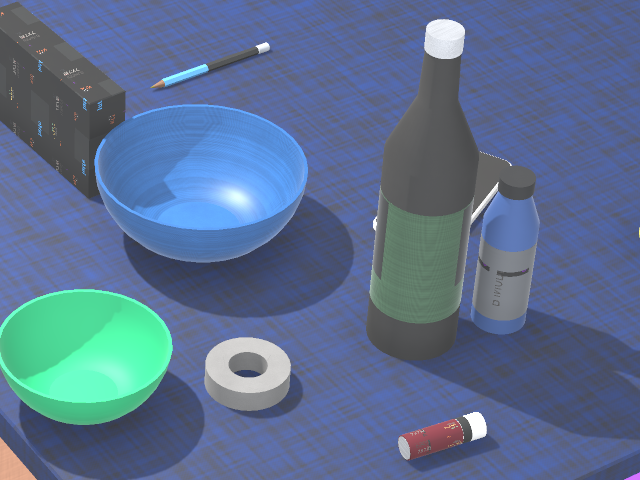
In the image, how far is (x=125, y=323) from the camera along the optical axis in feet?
6.801

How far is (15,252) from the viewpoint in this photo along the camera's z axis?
2.191 meters

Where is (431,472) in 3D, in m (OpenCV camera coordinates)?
(0.088, 0.183, 2.006)

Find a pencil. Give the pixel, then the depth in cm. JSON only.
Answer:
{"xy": [212, 65], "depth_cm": 242.7}

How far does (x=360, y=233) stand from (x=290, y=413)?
250 millimetres

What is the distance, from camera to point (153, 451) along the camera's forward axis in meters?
2.004

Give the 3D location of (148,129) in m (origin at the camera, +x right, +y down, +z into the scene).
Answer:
(-0.151, -0.098, 2.253)

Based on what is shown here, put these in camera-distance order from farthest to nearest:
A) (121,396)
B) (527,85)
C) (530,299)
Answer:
(527,85), (530,299), (121,396)

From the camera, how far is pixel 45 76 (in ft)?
7.359

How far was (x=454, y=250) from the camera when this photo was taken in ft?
6.737

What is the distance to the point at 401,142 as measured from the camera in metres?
2.005

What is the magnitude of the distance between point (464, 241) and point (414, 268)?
46 mm

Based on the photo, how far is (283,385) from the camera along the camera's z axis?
80.87 inches

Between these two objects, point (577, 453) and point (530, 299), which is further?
point (530, 299)

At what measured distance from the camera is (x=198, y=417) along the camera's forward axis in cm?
203.9

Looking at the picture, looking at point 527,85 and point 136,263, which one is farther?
point 527,85

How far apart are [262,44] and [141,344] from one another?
0.488 metres

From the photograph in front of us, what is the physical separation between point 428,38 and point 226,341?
0.314 metres
